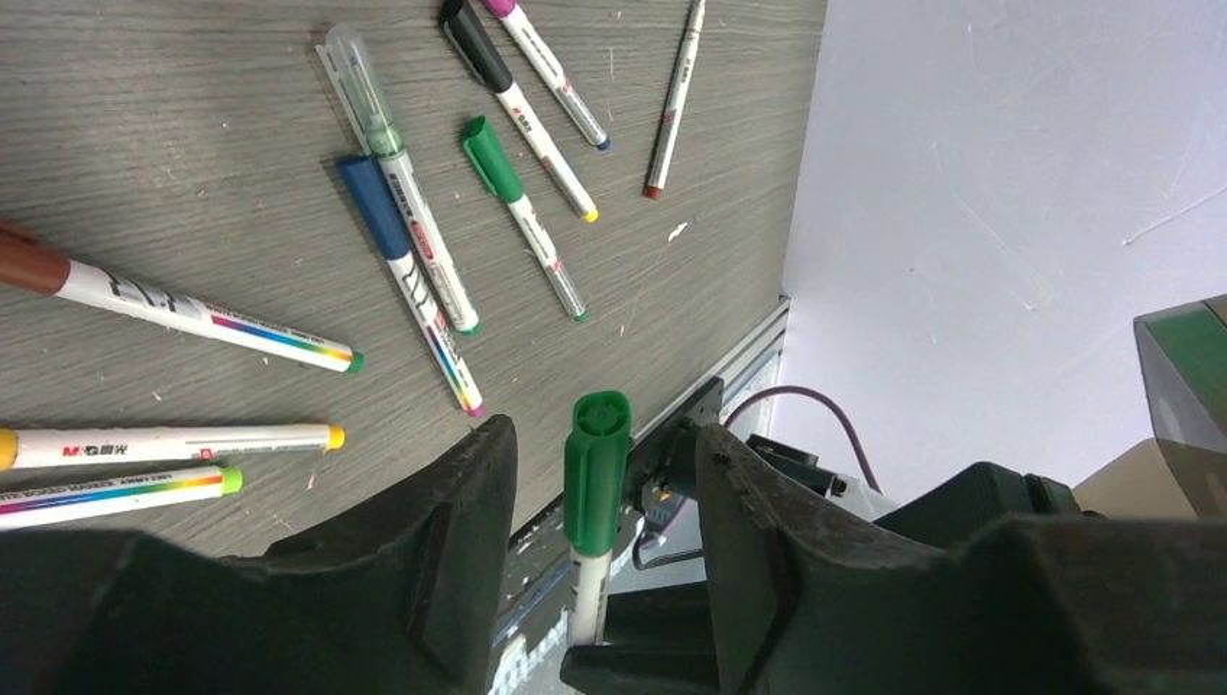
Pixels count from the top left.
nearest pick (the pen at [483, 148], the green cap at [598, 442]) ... The green cap.
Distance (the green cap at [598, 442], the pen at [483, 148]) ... 18.4 centimetres.
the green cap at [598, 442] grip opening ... 1.3 centimetres.
